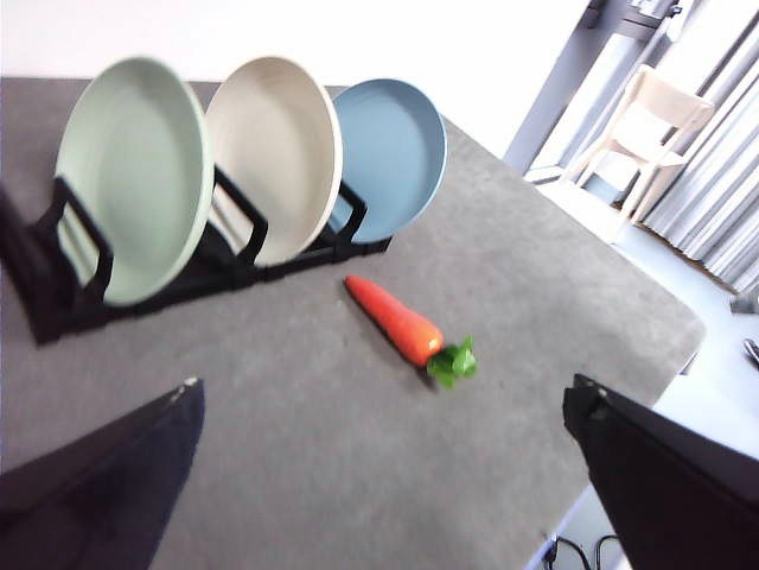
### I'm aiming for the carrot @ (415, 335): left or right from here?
right

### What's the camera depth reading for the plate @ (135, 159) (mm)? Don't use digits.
four hundred seventy-eight millimetres

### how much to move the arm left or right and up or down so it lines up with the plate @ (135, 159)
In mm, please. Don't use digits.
two hundred twenty-three millimetres to the left and nine millimetres up

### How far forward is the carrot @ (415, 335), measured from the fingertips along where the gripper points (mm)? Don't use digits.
three hundred eighty-six millimetres

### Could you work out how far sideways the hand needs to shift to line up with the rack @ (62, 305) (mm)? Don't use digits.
two hundred sixty-one millimetres to the left

